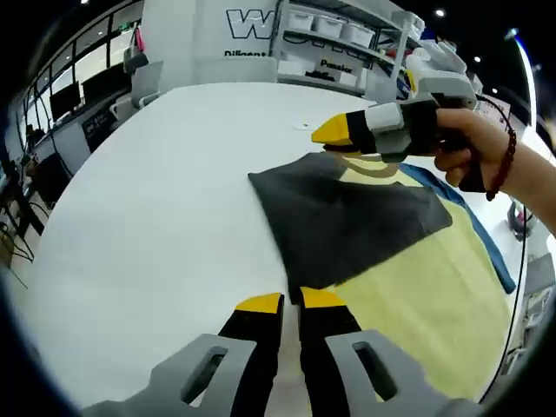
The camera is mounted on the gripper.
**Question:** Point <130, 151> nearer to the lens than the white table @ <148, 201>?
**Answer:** no

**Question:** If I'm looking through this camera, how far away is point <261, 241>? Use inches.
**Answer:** about 6.1 inches

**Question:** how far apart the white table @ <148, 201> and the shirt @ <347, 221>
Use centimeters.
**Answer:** about 21.3 centimeters

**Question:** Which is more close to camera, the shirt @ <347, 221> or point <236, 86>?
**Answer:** the shirt @ <347, 221>

